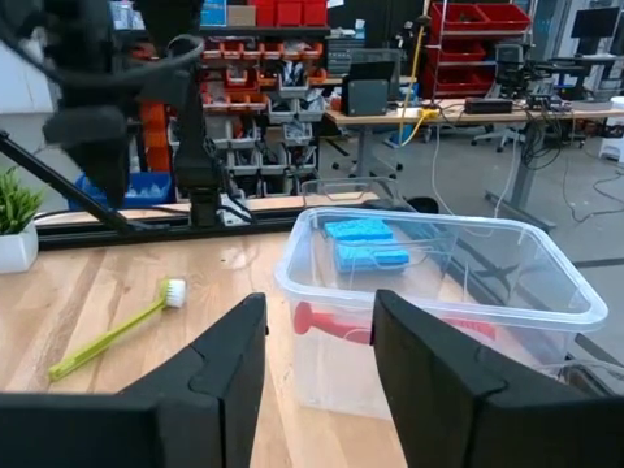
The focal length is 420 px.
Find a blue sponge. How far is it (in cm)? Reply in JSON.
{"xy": [358, 229], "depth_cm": 49.7}
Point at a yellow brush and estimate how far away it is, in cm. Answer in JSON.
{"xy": [173, 286], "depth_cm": 58.0}
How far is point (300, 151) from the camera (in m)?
2.430
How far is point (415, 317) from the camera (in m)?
0.088
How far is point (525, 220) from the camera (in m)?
2.873
